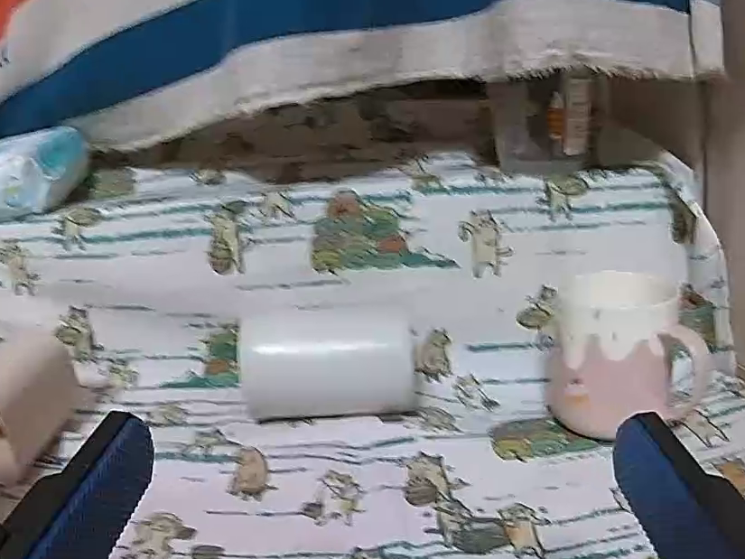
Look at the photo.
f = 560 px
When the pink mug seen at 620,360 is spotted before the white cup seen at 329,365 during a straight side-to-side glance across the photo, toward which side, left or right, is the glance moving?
left
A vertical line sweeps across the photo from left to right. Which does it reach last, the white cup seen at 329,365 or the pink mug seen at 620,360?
the pink mug
